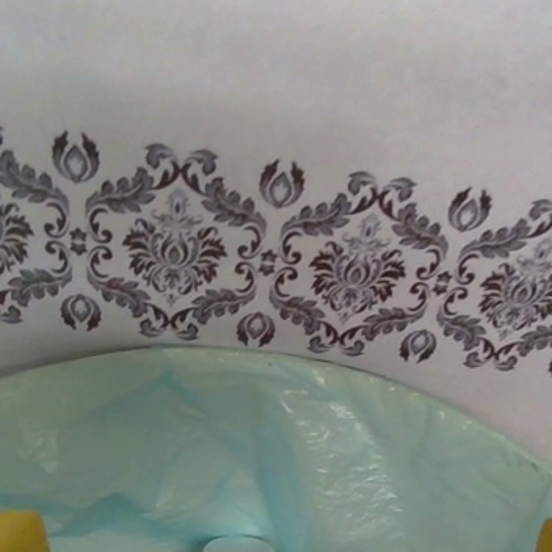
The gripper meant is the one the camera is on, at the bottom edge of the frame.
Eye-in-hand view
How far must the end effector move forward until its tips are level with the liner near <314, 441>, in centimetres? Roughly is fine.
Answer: The liner near <314, 441> is 11 centimetres ahead.
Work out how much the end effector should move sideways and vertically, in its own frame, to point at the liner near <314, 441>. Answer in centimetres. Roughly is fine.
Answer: It's 1 centimetre right and 7 centimetres down.
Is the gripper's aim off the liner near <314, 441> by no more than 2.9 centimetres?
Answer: Nope
